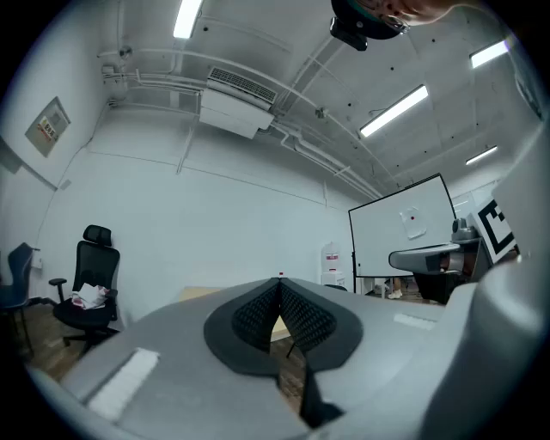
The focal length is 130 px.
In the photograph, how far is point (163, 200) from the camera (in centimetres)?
112.1

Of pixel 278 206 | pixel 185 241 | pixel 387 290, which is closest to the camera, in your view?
pixel 185 241

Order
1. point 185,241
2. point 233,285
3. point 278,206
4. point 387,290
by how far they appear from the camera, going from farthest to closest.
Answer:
point 387,290, point 278,206, point 233,285, point 185,241

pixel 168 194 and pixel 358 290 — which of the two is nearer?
pixel 168 194

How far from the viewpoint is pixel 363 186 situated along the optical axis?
2788 millimetres

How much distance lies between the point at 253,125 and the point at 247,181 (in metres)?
0.785

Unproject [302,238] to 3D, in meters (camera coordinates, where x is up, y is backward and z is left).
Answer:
(-0.324, -1.952, -0.401)

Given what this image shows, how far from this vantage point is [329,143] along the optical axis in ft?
7.061

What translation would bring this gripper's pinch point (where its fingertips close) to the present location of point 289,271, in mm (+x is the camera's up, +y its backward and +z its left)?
(-680, -1574, -160)

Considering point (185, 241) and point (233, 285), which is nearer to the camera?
point (185, 241)

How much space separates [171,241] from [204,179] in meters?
0.808

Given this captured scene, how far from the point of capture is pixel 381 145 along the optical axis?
8.001ft

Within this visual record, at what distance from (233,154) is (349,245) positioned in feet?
9.249

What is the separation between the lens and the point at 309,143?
1744 mm

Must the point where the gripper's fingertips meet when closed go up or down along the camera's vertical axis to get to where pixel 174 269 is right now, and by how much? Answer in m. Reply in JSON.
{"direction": "down", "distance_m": 0.461}

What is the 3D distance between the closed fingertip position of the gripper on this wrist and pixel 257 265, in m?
1.493

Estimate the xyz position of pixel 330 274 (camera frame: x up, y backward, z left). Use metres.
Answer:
(-0.865, -1.783, -0.810)

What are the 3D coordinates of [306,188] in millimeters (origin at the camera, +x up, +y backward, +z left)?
(525, -2288, -536)

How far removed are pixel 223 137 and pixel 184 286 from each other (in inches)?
79.88

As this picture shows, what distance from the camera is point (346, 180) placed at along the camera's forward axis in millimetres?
2538

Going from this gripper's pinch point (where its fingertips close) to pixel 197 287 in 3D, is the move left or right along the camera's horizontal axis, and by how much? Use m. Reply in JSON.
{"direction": "left", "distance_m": 0.785}

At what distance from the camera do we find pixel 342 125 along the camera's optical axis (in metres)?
1.530

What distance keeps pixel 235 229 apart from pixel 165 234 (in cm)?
76.3

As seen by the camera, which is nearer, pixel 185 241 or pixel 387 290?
pixel 185 241

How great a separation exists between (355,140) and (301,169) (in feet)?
5.560

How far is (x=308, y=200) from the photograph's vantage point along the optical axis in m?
2.237

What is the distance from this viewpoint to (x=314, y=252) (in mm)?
2000
